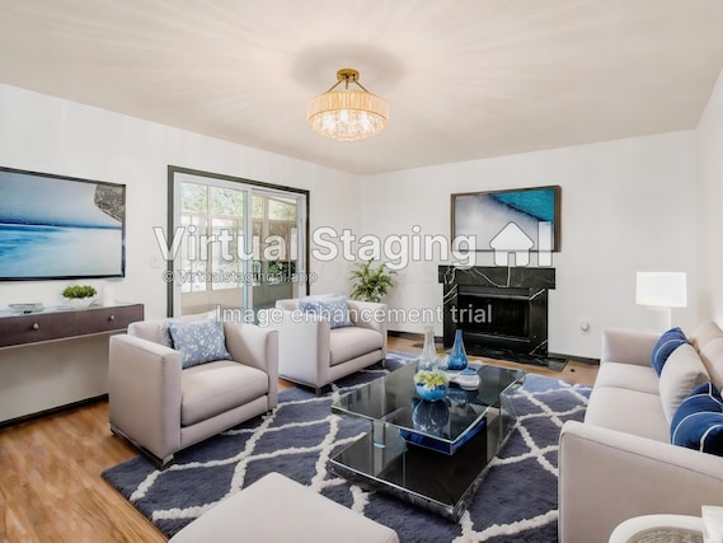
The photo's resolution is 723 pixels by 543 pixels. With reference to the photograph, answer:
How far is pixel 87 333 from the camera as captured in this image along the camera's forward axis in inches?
115

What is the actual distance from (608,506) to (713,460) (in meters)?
0.35

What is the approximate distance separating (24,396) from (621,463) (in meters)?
3.87

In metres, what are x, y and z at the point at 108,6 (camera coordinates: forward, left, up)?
(1.99, 1.30, 1.35)

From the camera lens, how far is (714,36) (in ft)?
7.50

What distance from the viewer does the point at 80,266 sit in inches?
128

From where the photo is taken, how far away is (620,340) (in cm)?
311

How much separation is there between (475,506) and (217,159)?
3976mm

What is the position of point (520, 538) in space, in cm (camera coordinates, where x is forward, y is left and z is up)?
(176, -71, -119)

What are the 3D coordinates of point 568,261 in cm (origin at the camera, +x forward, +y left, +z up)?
(469, -245, 12)

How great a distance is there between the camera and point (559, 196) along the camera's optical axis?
184 inches

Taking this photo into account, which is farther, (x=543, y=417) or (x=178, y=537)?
(x=543, y=417)

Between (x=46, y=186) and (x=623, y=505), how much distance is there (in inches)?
159

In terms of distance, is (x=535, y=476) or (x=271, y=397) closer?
(x=535, y=476)

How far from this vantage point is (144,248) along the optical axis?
369 cm

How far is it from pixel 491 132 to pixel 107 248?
383 centimetres

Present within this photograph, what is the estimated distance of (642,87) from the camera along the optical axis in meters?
2.97

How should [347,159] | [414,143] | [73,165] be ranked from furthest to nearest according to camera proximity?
[347,159] → [414,143] → [73,165]

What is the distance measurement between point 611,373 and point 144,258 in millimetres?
3991

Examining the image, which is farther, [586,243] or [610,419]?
[586,243]

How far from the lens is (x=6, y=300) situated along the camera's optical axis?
2.88m

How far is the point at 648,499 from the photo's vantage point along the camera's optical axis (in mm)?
1293

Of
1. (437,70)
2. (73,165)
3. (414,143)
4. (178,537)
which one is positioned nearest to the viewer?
(178,537)
